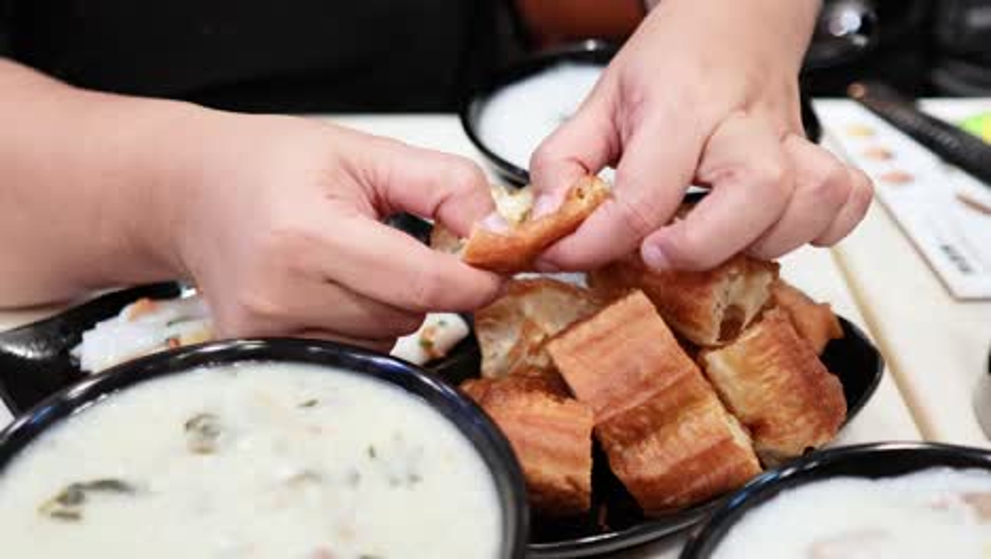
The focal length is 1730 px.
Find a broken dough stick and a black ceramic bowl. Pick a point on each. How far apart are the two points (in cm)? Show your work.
Broken dough stick: at (534, 231), depth ≈ 48.6 cm
Black ceramic bowl: at (536, 66), depth ≈ 75.8 cm
Gap across the image ≈ 8.0 cm
Depth gap = 75.8 − 48.6 = 27.2 cm
Distance = √(gap across the image² + depth gap²) = √(8.0² + 27.2²) = 28.4 cm
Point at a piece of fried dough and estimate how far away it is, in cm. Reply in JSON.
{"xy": [653, 407], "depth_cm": 49.1}
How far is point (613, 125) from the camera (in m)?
0.549
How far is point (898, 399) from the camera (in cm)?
55.9
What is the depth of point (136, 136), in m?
0.554
